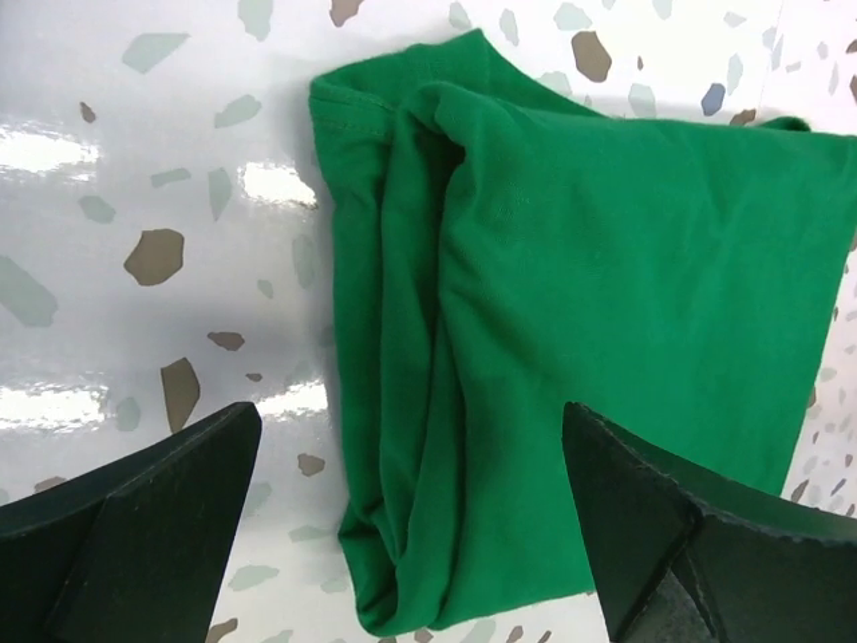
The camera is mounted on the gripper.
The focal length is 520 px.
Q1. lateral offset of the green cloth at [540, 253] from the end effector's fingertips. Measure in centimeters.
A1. 4.0 centimetres to the right

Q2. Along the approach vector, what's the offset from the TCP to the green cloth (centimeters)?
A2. roughly 4.0 centimetres

